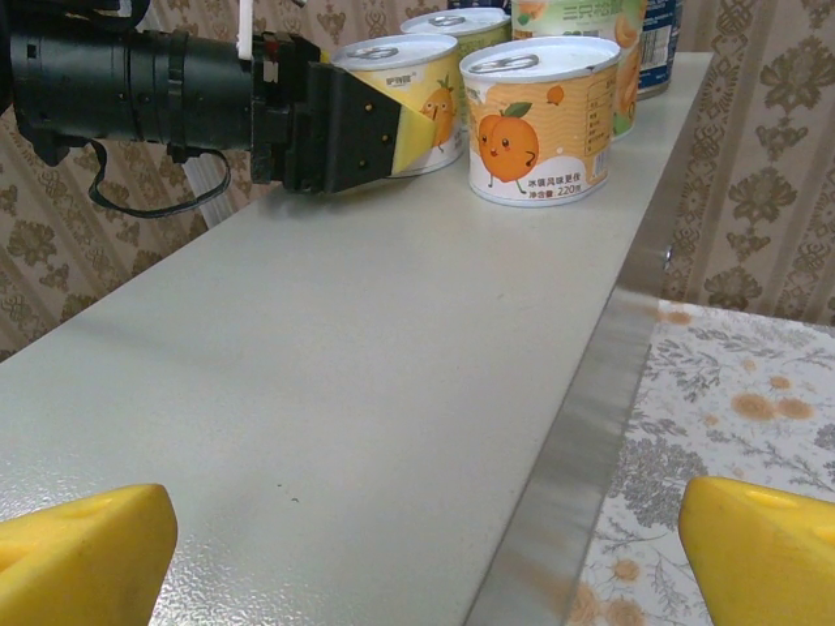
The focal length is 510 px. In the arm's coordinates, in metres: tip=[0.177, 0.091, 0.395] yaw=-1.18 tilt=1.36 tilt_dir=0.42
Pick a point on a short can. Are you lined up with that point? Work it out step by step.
Short can: at (392, 56)
Spot straight below the gripper: (447, 593)
Gap right in the picture ~ -0.010 m
Gap up in the picture ~ 0.248 m
Picture right, in the arm's axes = (cos(yaw), sin(yaw)) = (cos(-1.18), sin(-1.18)) = (0.381, -0.925)
Picture up, in the arm's axes = (-sin(yaw), cos(yaw)) = (0.925, 0.381)
Move = gap right * picture right + gap up * picture up = -0.010 * (0.381, -0.925) + 0.248 * (0.925, 0.381) = (0.226, 0.104) m
Goal = tip + move = (0.177, 0.091) + (0.226, 0.104) = (0.403, 0.195) m
Length of the move = sqrt(0.226**2 + 0.104**2) = 0.249 m
Lined up (within 0.02 m)? 0.249 >= 0.02, so no
